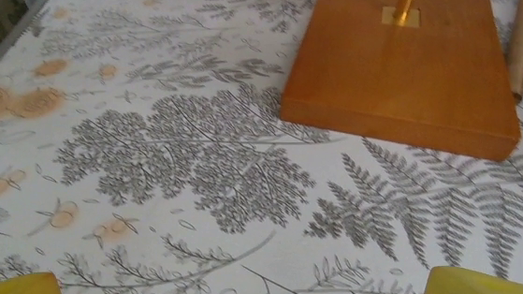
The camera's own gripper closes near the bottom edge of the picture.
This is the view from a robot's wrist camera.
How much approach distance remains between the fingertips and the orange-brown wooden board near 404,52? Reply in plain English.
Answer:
The axial distance from the jaws to the orange-brown wooden board near 404,52 is 16.1 cm.
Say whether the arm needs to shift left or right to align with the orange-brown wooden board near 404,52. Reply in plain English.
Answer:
To grasp the orange-brown wooden board near 404,52, the jaws have to slide right.
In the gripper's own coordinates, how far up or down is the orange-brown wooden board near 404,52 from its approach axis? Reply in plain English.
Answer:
The TCP, moving up or down in the gripper frame to center on the orange-brown wooden board near 404,52, needs to go 3.1 cm up.
